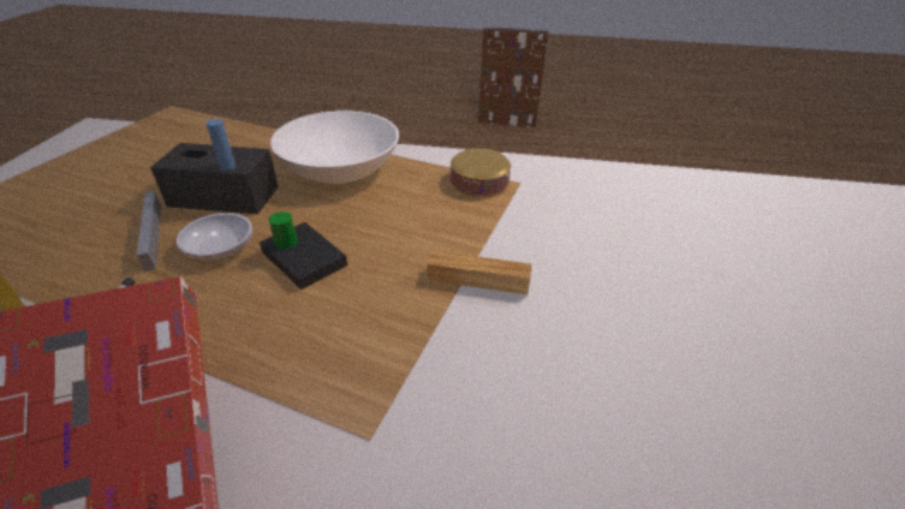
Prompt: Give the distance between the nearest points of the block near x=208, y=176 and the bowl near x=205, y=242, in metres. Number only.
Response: 0.031

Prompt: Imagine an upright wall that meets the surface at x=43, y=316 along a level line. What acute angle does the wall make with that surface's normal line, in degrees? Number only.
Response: 26

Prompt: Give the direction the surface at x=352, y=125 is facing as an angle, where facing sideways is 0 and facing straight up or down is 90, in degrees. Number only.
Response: 31

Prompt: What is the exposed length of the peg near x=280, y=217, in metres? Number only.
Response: 0.034

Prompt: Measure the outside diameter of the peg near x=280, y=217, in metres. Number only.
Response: 0.025

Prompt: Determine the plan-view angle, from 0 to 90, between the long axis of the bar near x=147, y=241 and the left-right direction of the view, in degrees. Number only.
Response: 68

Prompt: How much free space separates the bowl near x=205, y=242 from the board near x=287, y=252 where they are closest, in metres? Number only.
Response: 0.012

